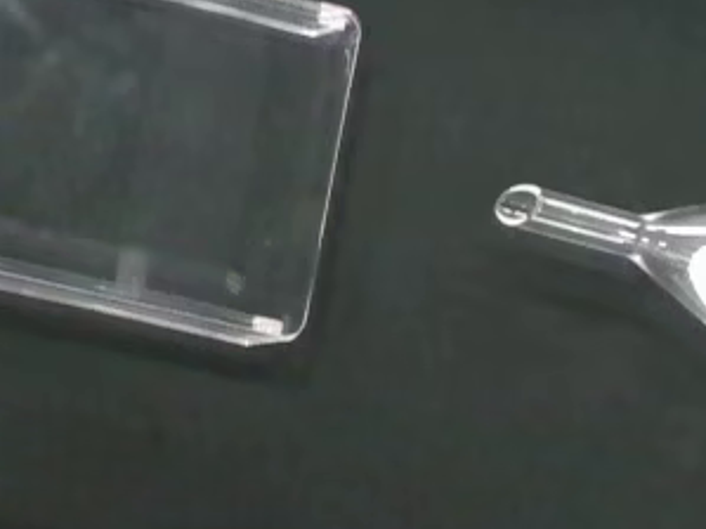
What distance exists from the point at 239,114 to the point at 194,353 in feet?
0.212

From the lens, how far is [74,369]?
0.334 metres

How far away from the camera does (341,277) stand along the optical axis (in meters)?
0.357

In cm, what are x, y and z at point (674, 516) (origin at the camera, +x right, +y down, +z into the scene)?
(7.7, 6.0, 35.3)

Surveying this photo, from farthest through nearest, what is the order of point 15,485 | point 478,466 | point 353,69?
point 353,69 > point 478,466 > point 15,485

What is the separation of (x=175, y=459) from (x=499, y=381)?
0.082m

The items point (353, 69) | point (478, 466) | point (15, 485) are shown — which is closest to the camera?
point (15, 485)

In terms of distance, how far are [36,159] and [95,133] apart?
0.63 inches

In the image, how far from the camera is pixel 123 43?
1.200 ft

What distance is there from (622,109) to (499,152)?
3.9 centimetres

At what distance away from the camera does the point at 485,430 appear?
1.149 feet

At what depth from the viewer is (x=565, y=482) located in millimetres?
350

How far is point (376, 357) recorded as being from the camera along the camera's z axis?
35.1 centimetres

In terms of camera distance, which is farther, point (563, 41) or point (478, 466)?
point (563, 41)

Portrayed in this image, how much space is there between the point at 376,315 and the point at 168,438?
60 millimetres

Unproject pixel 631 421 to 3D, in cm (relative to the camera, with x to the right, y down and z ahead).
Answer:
(6.9, 3.9, 35.9)

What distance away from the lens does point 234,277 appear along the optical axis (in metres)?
0.349

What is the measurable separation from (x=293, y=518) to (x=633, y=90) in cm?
15.3

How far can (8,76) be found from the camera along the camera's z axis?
1.165 feet

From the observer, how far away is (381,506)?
33.8cm

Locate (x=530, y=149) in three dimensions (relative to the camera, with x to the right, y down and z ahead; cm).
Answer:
(4.7, -3.0, 38.1)

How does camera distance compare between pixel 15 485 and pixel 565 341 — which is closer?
pixel 15 485

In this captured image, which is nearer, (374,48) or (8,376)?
(8,376)
